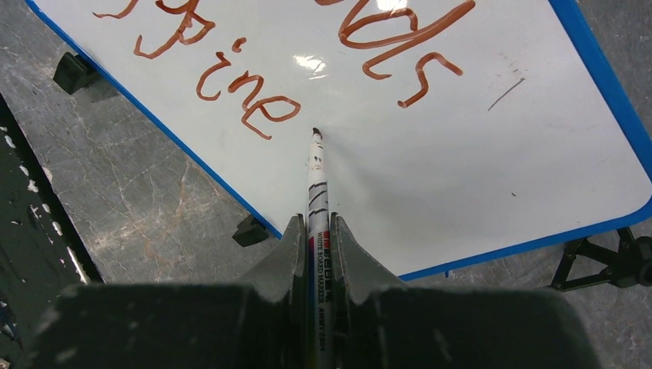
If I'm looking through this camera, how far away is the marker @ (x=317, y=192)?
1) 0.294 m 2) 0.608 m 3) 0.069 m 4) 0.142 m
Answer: 4) 0.142 m
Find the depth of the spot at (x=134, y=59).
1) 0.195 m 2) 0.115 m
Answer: 1) 0.195 m
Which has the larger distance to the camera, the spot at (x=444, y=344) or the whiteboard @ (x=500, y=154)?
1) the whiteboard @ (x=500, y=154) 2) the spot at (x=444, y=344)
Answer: 1) the whiteboard @ (x=500, y=154)
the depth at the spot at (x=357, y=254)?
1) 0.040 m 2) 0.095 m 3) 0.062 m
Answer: 2) 0.095 m
